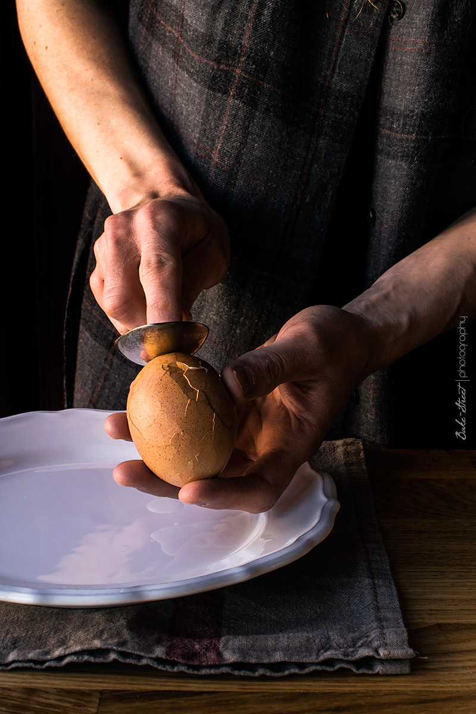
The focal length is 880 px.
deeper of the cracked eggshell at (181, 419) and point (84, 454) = Point (84, 454).
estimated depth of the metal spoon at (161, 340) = 37.9 cm.
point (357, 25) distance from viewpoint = 45.2 cm.
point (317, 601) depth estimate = 35.2 cm.
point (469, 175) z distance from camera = 48.2 cm.
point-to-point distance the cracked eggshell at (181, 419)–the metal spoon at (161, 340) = 3.5 cm.
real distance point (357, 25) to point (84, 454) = 26.2 cm.
